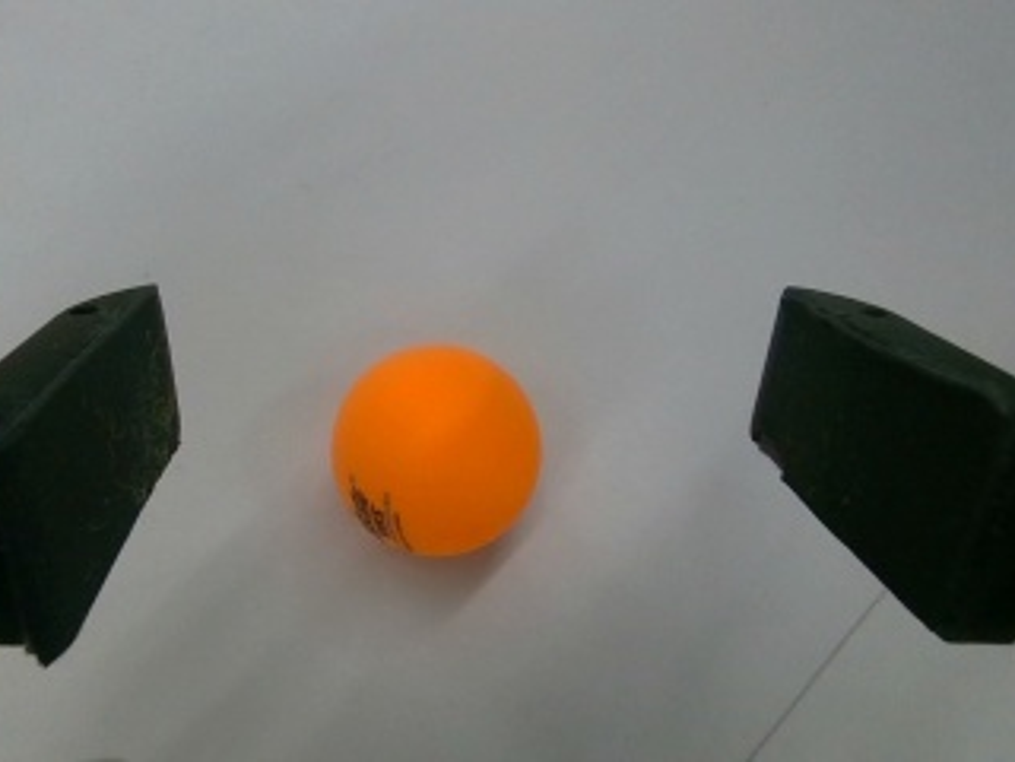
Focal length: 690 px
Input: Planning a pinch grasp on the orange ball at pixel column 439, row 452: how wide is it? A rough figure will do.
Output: Best guess: 4 centimeters.
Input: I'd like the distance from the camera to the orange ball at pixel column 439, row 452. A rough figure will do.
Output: Close to 12 centimeters.
